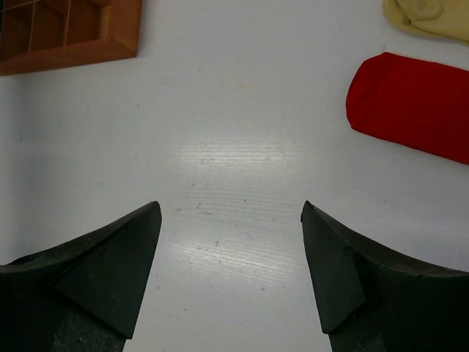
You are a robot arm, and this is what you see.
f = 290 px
1. If the red sock at (410,106) slid sideways at a constant speed, which way, left or right, would get it out of the photo later?
left
2. To hide the tan-yellow sock at (429,18), which half of the photo should you cover, the left or right?
right
3. Is the red sock at (410,106)'s pixel x-coordinate less than half the image width?
no
